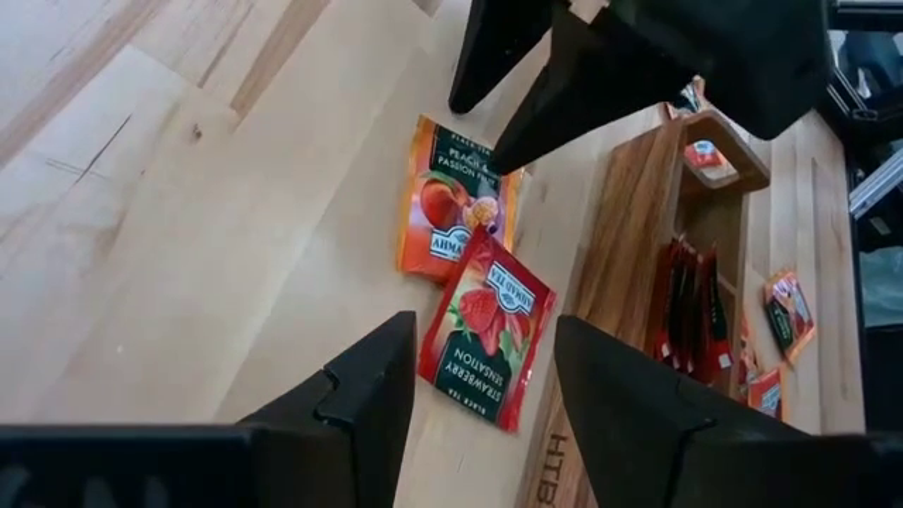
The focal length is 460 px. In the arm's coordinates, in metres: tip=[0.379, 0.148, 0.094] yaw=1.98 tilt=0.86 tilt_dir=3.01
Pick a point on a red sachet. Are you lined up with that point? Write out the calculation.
Red sachet: pixel (490, 319)
Where the gripper would land, going straight down: (366, 374)
Gap right in the picture ≈ 0.055 m
Gap up in the picture ≈ 0.027 m
Picture right, in the arm's axes = (cos(yaw), sin(yaw)) = (cos(1.98), sin(1.98)) = (-0.398, 0.917)
Picture up, in the arm's axes = (-sin(yaw), cos(yaw)) = (-0.917, -0.398)
Move = gap right × picture right + gap up × picture up = 0.055 × (-0.398, 0.917) + 0.027 × (-0.917, -0.398) = (-0.047, 0.040) m
Target = tip + move = (0.379, 0.148) + (-0.047, 0.040) = (0.332, 0.188) m
Length of the move = √((-0.047)² + 0.040²) = 0.062 m
Lined up (within 0.02 m)? 0.062 ≥ 0.02, so no
